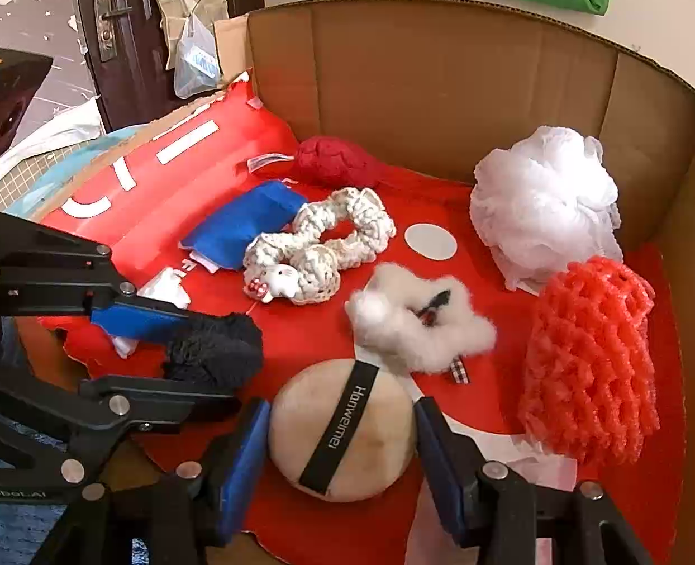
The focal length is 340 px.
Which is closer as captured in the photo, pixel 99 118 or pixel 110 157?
pixel 110 157

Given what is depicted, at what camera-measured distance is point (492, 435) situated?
0.378 ft

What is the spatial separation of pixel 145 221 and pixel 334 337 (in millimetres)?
154

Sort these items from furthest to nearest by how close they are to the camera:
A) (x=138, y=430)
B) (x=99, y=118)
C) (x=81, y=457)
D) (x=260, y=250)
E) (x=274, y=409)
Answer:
(x=99, y=118), (x=260, y=250), (x=274, y=409), (x=138, y=430), (x=81, y=457)

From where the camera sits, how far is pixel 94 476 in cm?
6.2

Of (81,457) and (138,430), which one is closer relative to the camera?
(81,457)

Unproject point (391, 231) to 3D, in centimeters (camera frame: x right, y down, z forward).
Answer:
(2.2, -2.6, 17.2)

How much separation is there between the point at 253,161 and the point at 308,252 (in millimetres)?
121

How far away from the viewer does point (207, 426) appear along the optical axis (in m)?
0.119

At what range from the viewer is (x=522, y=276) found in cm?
16.2

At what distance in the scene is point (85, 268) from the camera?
0.391 ft

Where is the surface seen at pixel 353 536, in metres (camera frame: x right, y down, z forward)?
(0.002, 0.083, 0.090)

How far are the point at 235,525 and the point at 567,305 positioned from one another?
0.125 metres

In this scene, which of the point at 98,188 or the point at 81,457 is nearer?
the point at 81,457

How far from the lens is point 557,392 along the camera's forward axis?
0.321 feet

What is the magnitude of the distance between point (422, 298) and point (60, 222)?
0.223 m

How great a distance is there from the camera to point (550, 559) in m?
0.071

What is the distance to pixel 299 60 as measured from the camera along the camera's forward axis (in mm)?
233

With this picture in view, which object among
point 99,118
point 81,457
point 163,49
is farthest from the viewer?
point 163,49

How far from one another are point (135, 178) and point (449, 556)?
0.915 ft

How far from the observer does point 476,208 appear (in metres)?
0.179

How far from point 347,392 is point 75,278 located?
0.383 feet

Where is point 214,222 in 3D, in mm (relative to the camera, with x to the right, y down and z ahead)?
(-78, -37, 190)
